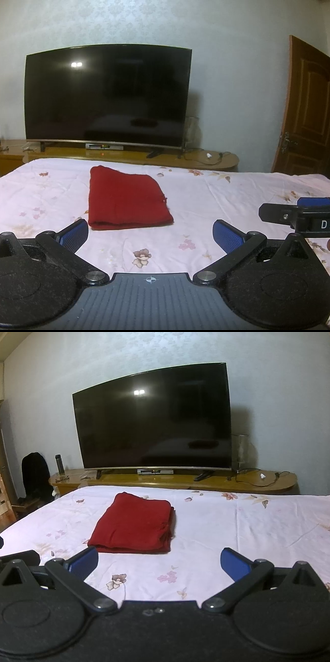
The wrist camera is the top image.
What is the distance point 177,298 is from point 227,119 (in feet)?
5.437

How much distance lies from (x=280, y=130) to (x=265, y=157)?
0.311 m

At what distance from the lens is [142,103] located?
3.956 feet

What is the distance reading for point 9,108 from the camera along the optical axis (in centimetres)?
134.3

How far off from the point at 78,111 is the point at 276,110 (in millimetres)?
1686

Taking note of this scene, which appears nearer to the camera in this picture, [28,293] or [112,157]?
[28,293]

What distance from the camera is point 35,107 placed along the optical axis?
1.129 meters

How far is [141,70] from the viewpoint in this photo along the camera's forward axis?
3.682 feet

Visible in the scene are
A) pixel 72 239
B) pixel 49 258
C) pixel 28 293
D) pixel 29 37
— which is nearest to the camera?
pixel 28 293

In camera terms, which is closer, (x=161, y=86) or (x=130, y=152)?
(x=161, y=86)

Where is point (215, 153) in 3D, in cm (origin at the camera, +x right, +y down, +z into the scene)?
(40.7, -9.8, 152.4)

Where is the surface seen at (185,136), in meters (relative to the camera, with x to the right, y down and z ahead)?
(0.150, -0.212, 1.428)

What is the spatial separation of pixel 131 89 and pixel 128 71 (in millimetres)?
129

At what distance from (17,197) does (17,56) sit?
5.317 feet

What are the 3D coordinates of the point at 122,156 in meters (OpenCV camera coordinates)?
(-0.278, -0.055, 1.233)

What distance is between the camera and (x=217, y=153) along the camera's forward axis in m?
1.517

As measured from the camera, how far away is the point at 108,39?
126.4 cm

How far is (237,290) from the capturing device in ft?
0.164

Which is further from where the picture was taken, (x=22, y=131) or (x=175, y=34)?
(x=22, y=131)

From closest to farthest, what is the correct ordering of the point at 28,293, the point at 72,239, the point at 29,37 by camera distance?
the point at 28,293, the point at 72,239, the point at 29,37

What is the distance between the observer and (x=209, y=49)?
133.4 centimetres

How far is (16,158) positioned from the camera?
1104 millimetres

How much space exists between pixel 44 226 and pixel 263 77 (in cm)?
182.8
